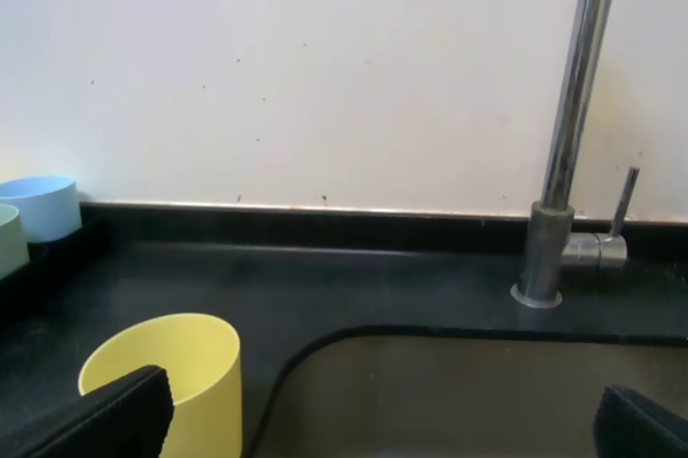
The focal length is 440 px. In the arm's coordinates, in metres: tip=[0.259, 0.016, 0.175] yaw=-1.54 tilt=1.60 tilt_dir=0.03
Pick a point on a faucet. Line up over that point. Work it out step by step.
Faucet: at (559, 248)
Going straight down, the gripper lands: below the picture
Error right in the picture ≈ 0.149 m
Error up in the picture ≈ 0.279 m
Picture right, in the arm's axes = (cos(yaw), sin(yaw)) = (cos(-1.54), sin(-1.54)) = (0.031, -1.000)
Picture up, in the arm's axes = (-sin(yaw), cos(yaw)) = (1.000, 0.031)
Move = error right * picture right + error up * picture up = 0.149 * (0.031, -1.000) + 0.279 * (1.000, 0.031) = (0.284, -0.140) m
Goal = tip + move = (0.259, 0.016) + (0.284, -0.140) = (0.543, -0.124) m
Distance to move = sqrt(0.284^2 + (-0.140)^2) = 0.317 m
Lined up before moving (within 0.02 m)? 0.317 >= 0.02, so no
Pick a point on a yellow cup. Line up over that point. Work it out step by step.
Yellow cup: at (187, 342)
Going straight down, the gripper lands: below the picture
Error right in the picture ≈ -0.124 m
Error up in the picture ≈ 0.136 m
Picture right, in the arm's axes = (cos(yaw), sin(yaw)) = (cos(-1.54), sin(-1.54)) = (0.031, -1.000)
Picture up, in the arm's axes = (-sin(yaw), cos(yaw)) = (1.000, 0.031)
Move = error right * picture right + error up * picture up = -0.124 * (0.031, -1.000) + 0.136 * (1.000, 0.031) = (0.132, 0.128) m
Goal = tip + move = (0.259, 0.016) + (0.132, 0.128) = (0.391, 0.144) m
Distance to move = sqrt(0.132^2 + 0.128^2) = 0.184 m
Lined up before moving (within 0.02 m)? 0.184 >= 0.02, so no
